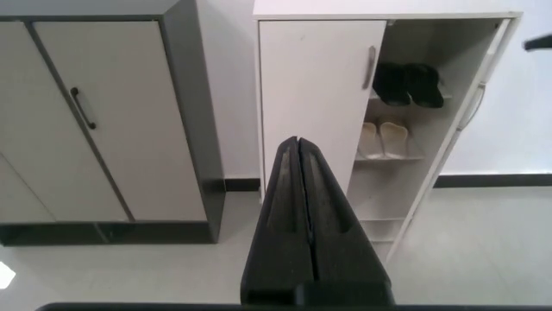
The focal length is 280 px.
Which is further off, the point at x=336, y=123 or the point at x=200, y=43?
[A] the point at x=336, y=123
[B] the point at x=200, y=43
B

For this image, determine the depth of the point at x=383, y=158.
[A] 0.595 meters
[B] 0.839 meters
B

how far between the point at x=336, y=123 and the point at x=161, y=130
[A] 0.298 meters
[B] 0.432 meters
B

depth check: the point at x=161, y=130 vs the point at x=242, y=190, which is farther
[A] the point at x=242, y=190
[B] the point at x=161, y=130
A

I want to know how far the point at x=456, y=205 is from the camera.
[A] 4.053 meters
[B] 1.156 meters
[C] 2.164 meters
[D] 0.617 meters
B

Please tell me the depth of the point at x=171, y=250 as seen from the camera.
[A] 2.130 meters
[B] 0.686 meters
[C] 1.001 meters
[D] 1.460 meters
C

